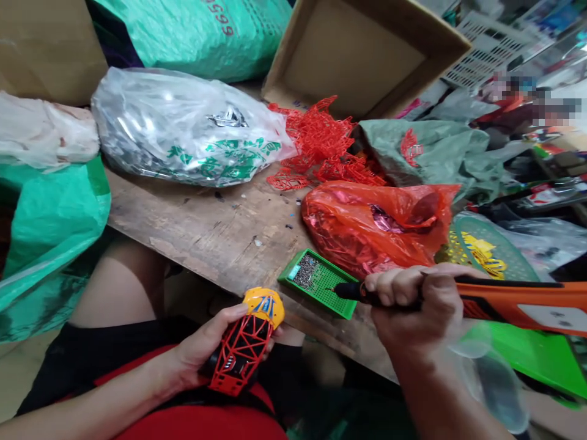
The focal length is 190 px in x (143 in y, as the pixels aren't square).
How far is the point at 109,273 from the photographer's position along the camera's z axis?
0.891ft

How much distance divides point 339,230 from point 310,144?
25.4cm

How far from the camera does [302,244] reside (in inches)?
15.73

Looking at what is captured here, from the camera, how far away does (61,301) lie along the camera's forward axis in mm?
368

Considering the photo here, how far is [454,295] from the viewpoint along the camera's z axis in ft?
0.580

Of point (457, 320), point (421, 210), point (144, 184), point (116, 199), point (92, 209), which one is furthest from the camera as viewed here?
point (421, 210)

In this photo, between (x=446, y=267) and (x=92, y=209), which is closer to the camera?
(x=446, y=267)

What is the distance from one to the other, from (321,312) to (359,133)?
0.567 metres

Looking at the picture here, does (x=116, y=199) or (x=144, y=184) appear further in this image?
(x=144, y=184)

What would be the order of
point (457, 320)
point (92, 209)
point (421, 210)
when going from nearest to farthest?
point (457, 320), point (92, 209), point (421, 210)

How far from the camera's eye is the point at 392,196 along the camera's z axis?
412mm

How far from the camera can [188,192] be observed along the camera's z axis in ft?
1.099

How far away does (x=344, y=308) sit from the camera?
34.6 centimetres

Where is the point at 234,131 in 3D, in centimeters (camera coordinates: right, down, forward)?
(-12.1, -23.6, 37.8)

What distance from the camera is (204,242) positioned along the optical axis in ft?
0.996

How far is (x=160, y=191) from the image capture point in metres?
0.308

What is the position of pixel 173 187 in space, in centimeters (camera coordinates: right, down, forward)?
(-22.1, -8.0, 32.4)

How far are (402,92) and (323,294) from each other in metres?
0.795

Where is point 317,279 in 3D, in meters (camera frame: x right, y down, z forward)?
(0.039, 0.141, 0.359)

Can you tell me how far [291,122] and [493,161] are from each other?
0.625 m

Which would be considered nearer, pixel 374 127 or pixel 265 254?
pixel 265 254

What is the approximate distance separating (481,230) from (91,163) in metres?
0.944

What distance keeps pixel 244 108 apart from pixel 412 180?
45.5 cm
